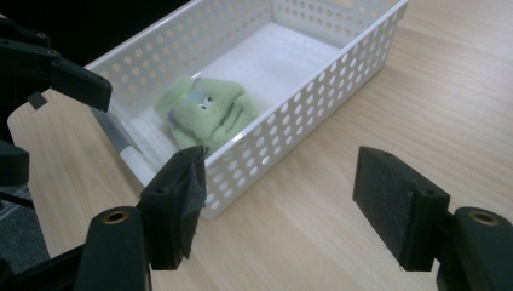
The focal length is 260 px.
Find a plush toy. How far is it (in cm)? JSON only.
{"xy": [206, 106], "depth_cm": 25.9}
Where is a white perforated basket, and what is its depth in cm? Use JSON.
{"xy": [301, 49], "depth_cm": 35.6}
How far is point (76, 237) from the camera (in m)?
0.263
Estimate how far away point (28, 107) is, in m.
0.411
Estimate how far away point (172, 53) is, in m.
0.339
